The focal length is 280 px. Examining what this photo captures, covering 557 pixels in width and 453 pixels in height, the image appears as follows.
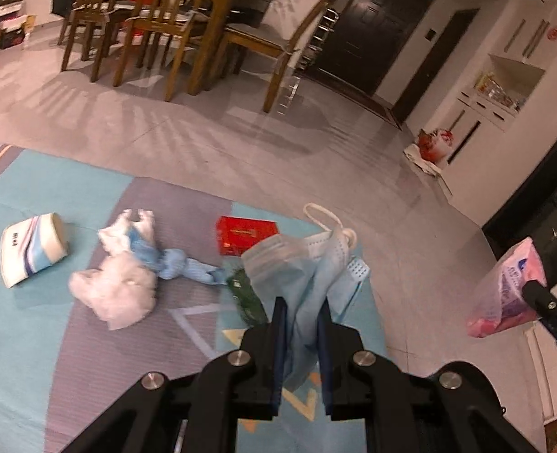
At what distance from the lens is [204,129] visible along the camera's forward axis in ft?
4.084

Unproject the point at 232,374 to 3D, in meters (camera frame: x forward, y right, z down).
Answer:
(0.070, -0.014, 0.041)

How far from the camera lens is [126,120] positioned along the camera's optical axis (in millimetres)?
1070

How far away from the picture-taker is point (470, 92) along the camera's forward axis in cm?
208.1

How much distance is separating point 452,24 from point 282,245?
15.764 ft

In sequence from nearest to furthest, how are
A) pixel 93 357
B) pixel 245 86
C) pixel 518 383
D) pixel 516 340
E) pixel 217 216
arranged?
pixel 93 357
pixel 217 216
pixel 518 383
pixel 516 340
pixel 245 86

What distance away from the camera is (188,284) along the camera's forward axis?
32.9cm

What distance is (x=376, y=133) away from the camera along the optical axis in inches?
95.65

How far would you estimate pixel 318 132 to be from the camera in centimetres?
178.1

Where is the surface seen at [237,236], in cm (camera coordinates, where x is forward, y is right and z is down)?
(39.4, -5.8, 1.3)

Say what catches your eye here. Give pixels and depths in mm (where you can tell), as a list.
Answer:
- dark door (374,24): 3271 mm
- flattened paper cup (32,250)
- green wrapper (245,295): 317 mm
- red bag (433,145): 2251 mm
- blue face mask (307,261): 121 mm
- red packet (245,234): 400 mm

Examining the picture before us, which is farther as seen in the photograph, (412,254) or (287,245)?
(412,254)

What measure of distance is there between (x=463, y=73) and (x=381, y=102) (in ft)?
6.033

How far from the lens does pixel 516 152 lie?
154.1 centimetres

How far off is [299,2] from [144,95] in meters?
2.105

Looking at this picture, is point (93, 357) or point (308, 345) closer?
point (308, 345)

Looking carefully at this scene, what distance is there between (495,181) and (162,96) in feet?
8.051

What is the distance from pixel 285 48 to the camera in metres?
1.390
